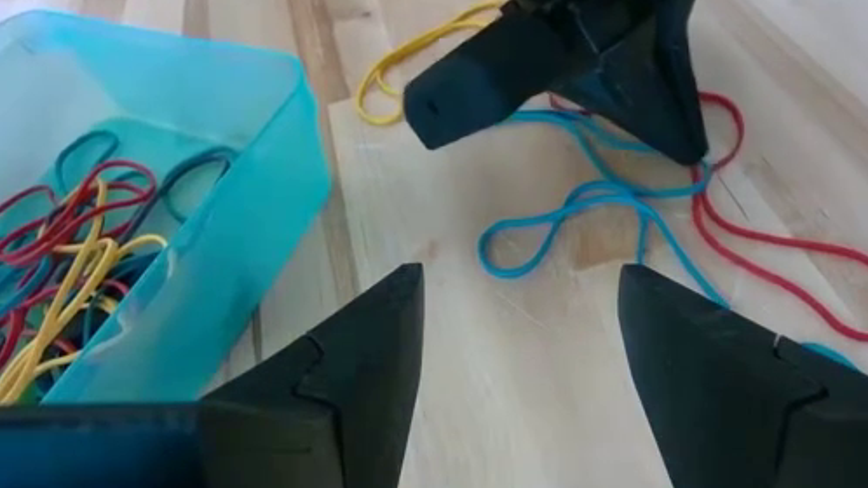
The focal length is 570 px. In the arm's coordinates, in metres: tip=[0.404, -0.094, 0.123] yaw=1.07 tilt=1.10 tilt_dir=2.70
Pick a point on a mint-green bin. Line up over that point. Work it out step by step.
Mint-green bin: at (61, 77)
Going straight down, the gripper lands at: (541, 466)
Error right in the image ≈ -0.244 m
Error up in the image ≈ 0.191 m
Image right, in the arm's axes = (cos(yaw), sin(yaw)) = (cos(1.07), sin(1.07)) = (0.480, 0.877)
Image up, in the arm's axes = (-sin(yaw), cos(yaw)) = (-0.877, 0.480)
Move = error right × image right + error up × image up = -0.244 × (0.480, 0.877) + 0.191 × (-0.877, 0.480) = (-0.285, -0.122) m
New position = tip + move = (0.404, -0.094) + (-0.285, -0.122) = (0.119, -0.216) m
Distance to move = √((-0.285)² + (-0.122)²) = 0.310 m
Lined up to begin with (within 0.02 m)? 0.310 ≥ 0.02, so no
